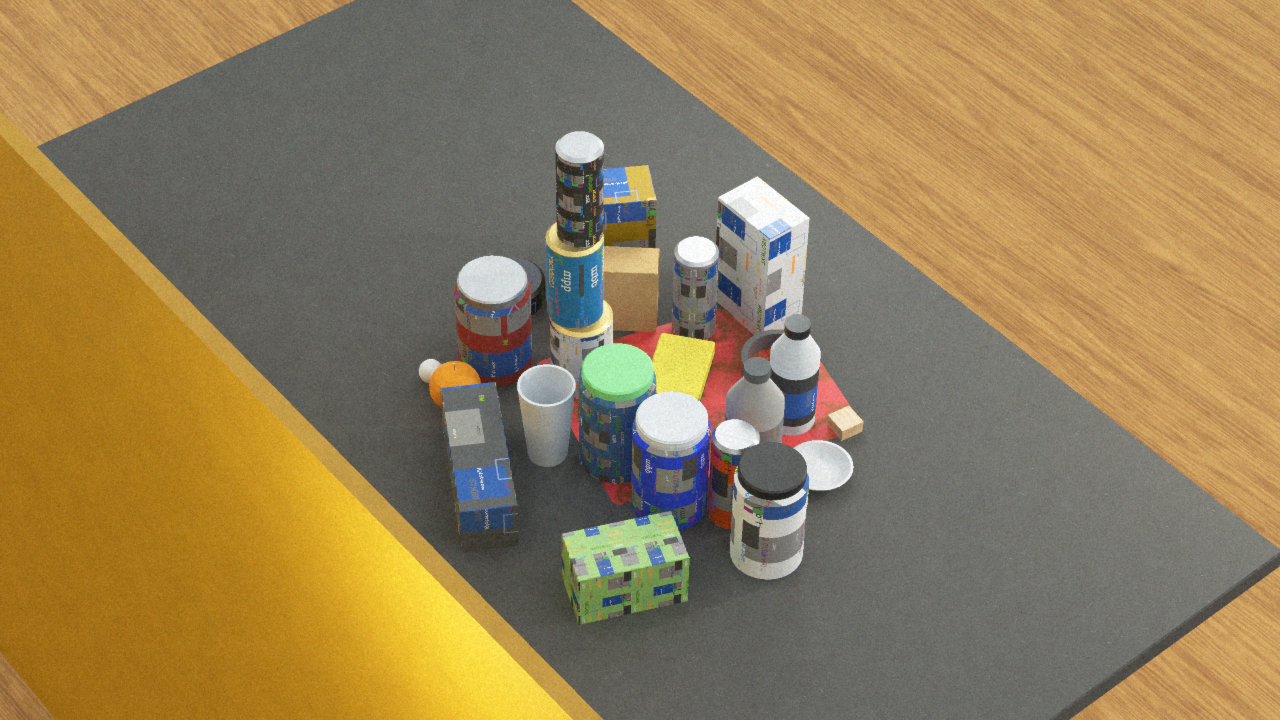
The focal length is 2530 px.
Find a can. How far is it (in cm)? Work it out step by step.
Position in the image: (574, 282)
Endpoints: (546, 275), (603, 275)
Size in the image = 603 - 546 = 57 px
Actual size: about 6.5 cm
Distance from the camera = focal length * actual size / size in the image = 2530 * 6.5 / 57 = 288.5 cm
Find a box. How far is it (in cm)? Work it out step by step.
Position in the image: (760, 256)
Endpoints: (757, 333), (764, 182)
Size in the image = sqrt((764 - 757)^2 + (333 - 182)^2) = 151 px
Actual size: about 18.7 cm
Distance from the camera = focal length * actual size / size in the image = 2530 * 18.7 / 151 = 313.3 cm
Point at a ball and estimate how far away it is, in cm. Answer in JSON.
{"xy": [428, 369], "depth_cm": 299.9}
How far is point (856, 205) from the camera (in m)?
4.543
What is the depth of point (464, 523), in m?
2.800
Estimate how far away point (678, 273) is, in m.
3.000
